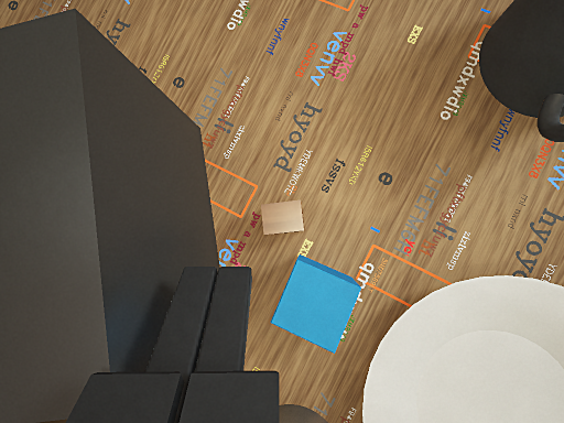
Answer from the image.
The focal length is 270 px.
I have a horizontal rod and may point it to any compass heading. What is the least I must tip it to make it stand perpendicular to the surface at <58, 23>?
90°
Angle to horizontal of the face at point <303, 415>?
84°
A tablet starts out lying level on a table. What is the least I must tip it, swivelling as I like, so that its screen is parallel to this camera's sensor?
8°
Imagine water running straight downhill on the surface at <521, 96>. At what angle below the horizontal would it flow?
90°
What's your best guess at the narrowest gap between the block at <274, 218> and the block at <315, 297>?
0.7 inches
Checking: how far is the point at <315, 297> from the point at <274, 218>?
2.2 inches
